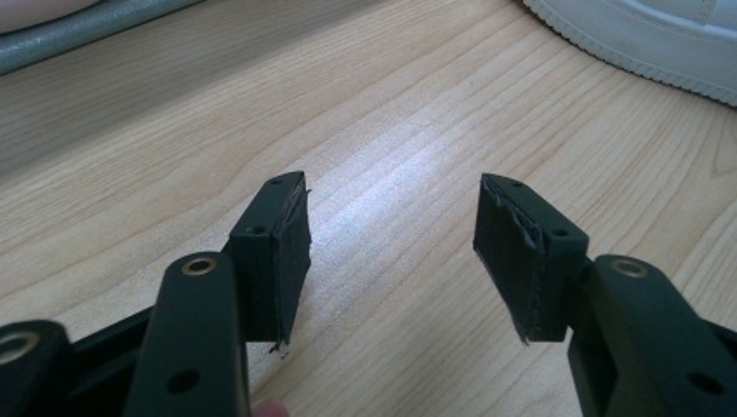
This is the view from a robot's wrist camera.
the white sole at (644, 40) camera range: 179 millimeters
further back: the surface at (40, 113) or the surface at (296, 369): the surface at (40, 113)
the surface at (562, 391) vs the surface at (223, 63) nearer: the surface at (562, 391)
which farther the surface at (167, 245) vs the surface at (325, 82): the surface at (325, 82)
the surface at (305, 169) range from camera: 142 millimeters
